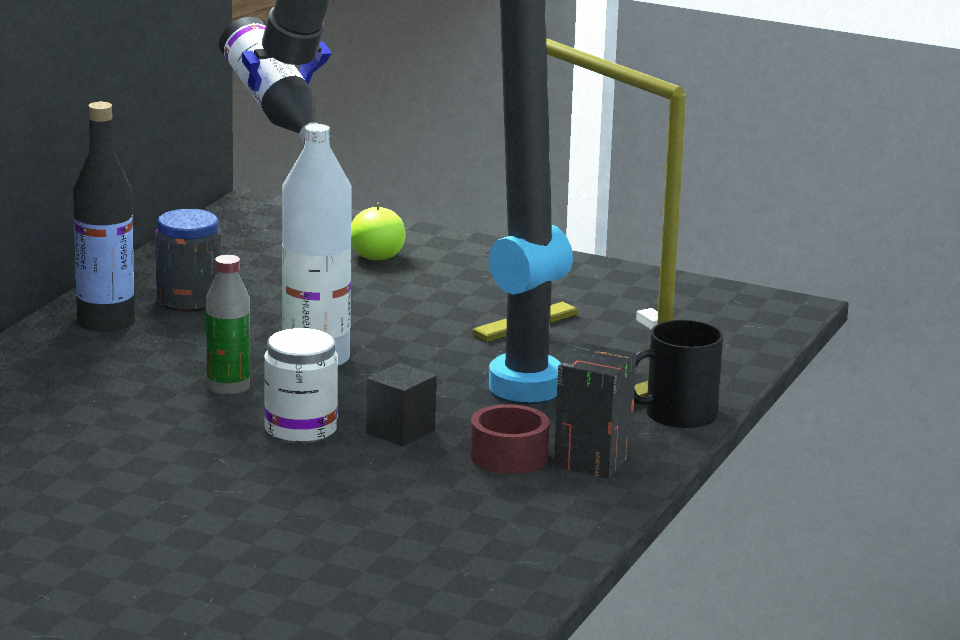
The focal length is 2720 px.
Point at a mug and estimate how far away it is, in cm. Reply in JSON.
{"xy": [683, 373], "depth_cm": 332.5}
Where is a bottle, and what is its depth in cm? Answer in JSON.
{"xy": [276, 77], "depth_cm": 359.9}
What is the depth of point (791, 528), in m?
4.934
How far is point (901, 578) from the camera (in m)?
4.767
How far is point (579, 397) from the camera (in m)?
3.191
